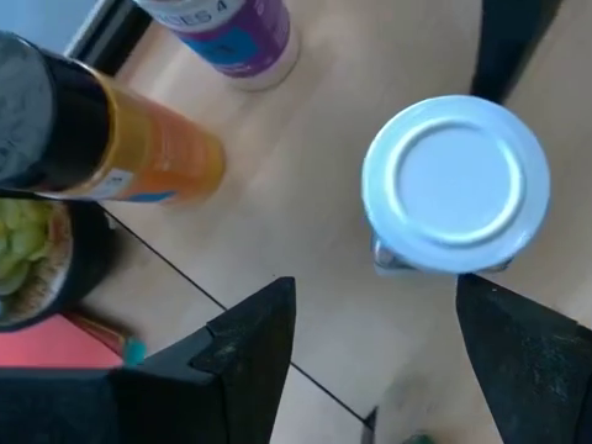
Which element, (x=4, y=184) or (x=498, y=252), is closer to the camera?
(x=498, y=252)

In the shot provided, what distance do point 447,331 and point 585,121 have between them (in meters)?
0.136

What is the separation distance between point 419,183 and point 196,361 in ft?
0.207

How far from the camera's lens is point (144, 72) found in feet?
0.916

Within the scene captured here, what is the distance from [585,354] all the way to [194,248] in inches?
7.69

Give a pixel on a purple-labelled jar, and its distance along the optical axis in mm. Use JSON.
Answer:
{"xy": [230, 37], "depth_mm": 157}

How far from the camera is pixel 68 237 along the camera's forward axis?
227 mm

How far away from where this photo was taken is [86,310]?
29.3cm

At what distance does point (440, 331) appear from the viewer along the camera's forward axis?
0.771 feet

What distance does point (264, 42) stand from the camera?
0.173m

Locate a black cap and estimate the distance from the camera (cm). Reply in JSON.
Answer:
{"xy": [51, 123], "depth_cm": 11.7}

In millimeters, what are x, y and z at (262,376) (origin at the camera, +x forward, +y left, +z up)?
(77, 6, -30)

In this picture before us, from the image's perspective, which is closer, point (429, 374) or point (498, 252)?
point (498, 252)

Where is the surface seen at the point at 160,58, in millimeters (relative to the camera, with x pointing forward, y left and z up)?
(279, 90, 110)

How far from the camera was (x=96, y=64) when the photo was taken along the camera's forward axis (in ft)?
0.892

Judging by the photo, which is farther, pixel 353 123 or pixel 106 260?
pixel 106 260

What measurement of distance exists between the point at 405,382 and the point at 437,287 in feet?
0.264

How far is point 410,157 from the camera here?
96mm

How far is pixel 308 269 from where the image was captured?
0.210 m

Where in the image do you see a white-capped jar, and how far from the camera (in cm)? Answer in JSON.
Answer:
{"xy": [455, 185], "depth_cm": 9.2}
